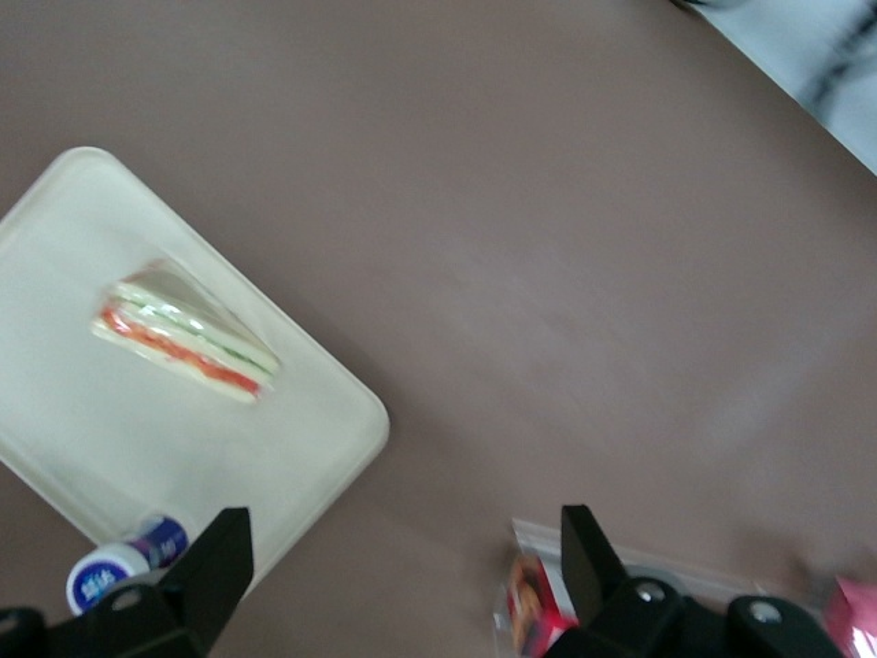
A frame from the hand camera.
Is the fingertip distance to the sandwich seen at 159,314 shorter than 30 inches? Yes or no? yes
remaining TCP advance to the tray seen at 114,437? 12 inches
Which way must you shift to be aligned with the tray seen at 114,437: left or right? left
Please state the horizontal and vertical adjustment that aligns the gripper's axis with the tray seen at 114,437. left: 11 inches; down: 3 inches
